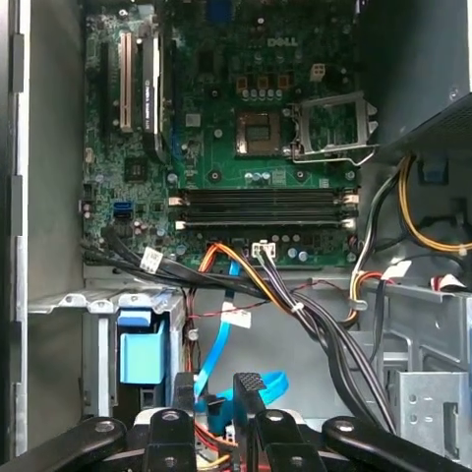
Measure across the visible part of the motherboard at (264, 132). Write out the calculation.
Real size ≈ 24.5 cm
Edges: (85, 131), (368, 134)
Size in pixels = sqrt((368 - 85)^2 + (134 - 131)^2) = 283 px
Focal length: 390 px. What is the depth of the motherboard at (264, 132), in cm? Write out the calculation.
Depth = focal length * real size / size in pixels = 390 * 24.5 / 283 = 33.8 cm
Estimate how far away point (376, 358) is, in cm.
28.1
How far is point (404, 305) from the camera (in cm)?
25.7
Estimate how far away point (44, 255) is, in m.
0.28
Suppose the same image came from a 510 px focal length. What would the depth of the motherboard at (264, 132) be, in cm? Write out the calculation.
Depth = focal length * real size / size in pixels = 510 * 24.5 / 283 = 44.2 cm
